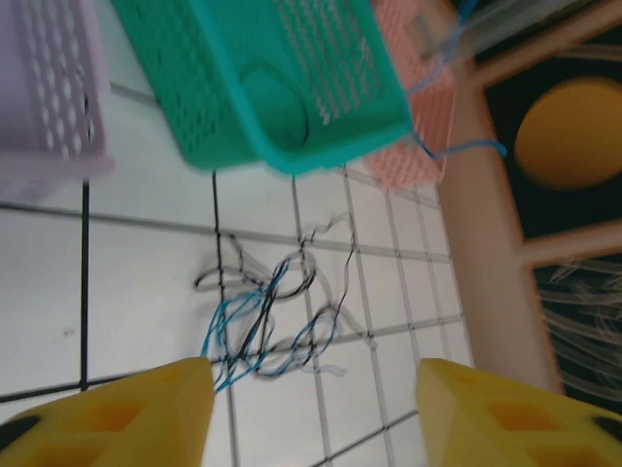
Input: how far is the teal basket at pixel column 286, row 83 off the gripper line vertically in the hand cam
Output: 34 mm up relative to the gripper axis.
Input: How far is the pink basket at pixel column 402, row 165 from the end effector fingertips?
Output: I'd put it at 449 mm.
Input: How far must I push the gripper forward so the fingertips line up with the teal basket at pixel column 286, row 83?
Output: 393 mm along the approach axis.
Input: I'm aiming for the teal basket at pixel column 286, row 83: left or right from here?
Output: Left for the teal basket at pixel column 286, row 83.
